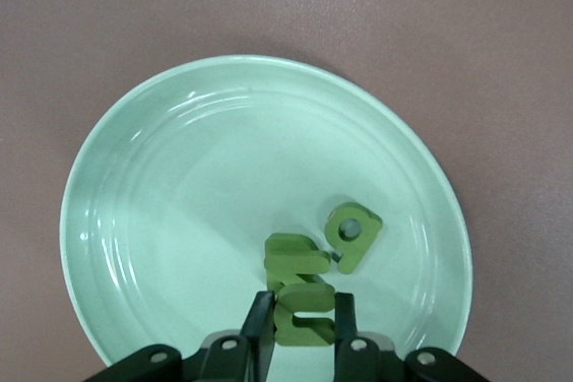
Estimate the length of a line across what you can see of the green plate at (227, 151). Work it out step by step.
Actual size ≈ 18.5 cm
Edges: (61, 212), (457, 201)
Size in pixels = √((457 − 61)² + (212 − 201)²) = 396 px
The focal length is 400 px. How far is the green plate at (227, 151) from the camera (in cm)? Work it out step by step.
Depth = focal length × actual size / size in pixels = 400 × 18.5 / 396 = 18.7 cm
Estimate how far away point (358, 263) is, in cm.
19.1
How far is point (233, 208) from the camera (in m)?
0.203
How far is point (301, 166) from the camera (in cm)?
19.2
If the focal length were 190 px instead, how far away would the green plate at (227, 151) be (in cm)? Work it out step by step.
Depth = focal length × actual size / size in pixels = 190 × 18.5 / 396 = 8.9 cm
